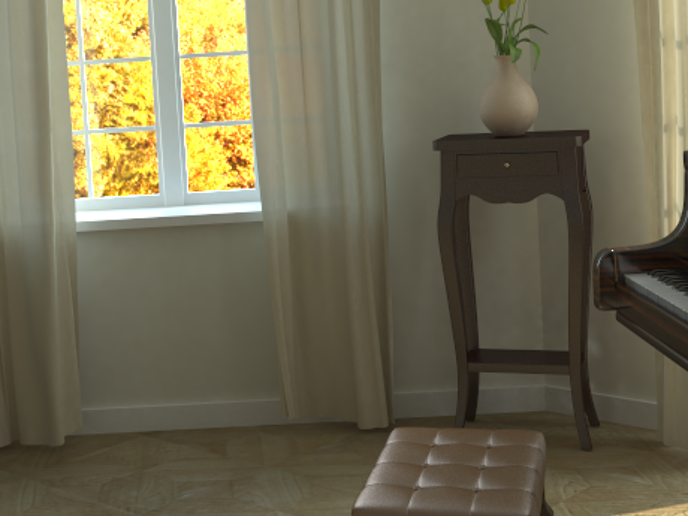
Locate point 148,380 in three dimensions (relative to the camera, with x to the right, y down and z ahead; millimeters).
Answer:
(-779, 490, 5304)

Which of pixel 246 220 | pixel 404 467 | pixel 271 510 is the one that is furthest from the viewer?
pixel 246 220

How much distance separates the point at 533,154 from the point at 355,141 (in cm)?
67

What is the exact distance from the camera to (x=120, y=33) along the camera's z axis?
5394 mm

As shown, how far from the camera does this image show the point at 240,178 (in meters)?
5.52

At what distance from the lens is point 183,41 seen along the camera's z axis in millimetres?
5417

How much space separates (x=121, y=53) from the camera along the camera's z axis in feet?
17.7

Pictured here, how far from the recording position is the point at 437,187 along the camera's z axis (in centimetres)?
527

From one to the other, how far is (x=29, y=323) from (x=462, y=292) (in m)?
1.67

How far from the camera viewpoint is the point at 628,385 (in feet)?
17.0

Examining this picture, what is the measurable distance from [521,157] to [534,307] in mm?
807

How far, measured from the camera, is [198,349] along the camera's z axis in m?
5.30

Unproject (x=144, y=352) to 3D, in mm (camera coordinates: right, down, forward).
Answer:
(-796, 376, 5286)

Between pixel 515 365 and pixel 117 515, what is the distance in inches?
60.8

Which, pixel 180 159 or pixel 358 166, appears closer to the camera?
pixel 358 166

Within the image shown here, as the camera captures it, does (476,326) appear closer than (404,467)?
No

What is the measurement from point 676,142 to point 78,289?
2.31 metres

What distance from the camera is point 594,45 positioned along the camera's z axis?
5033 mm

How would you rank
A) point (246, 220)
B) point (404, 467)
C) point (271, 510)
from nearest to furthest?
point (404, 467), point (271, 510), point (246, 220)

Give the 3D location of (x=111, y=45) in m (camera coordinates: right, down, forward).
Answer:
(-0.96, -0.88, 5.40)

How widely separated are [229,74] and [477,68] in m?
1.02

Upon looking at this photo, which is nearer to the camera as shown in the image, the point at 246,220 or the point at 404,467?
the point at 404,467

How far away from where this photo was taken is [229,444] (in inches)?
201
